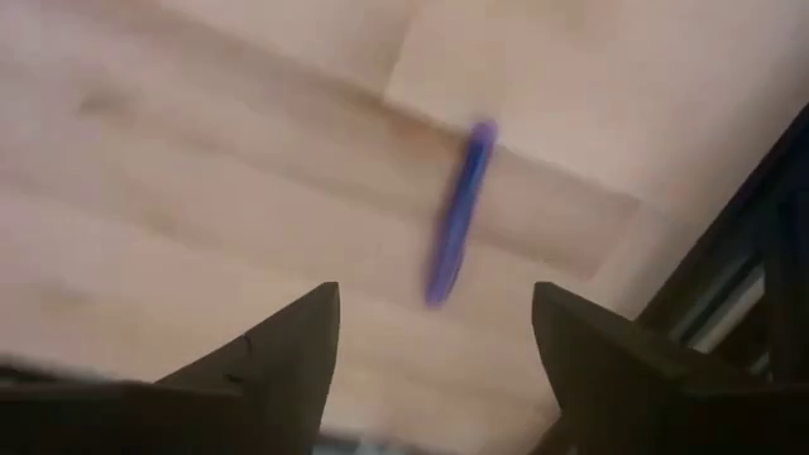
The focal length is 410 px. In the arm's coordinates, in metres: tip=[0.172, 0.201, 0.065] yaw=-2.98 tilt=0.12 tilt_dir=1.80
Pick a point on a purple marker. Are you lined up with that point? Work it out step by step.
Purple marker: at (458, 215)
Spot straight below the gripper: (423, 182)
Offset right in the image ≈ 0.016 m
Offset up in the image ≈ -0.015 m
Image right, in the arm's axes = (cos(yaw), sin(yaw)) = (cos(-2.98), sin(-2.98)) = (-0.987, -0.161)
Image up, in the arm's axes = (-sin(yaw), cos(yaw)) = (0.161, -0.987)
Move = offset right * image right + offset up * image up = 0.016 * (-0.987, -0.161) + (-0.015) * (0.161, -0.987) = (-0.018, 0.012) m
Goal = tip + move = (0.172, 0.201) + (-0.018, 0.012) = (0.154, 0.213) m
Length of the move = sqrt((-0.018)^2 + 0.012^2) = 0.022 m
Lined up (within 0.02 m)? 0.022 >= 0.02, so no
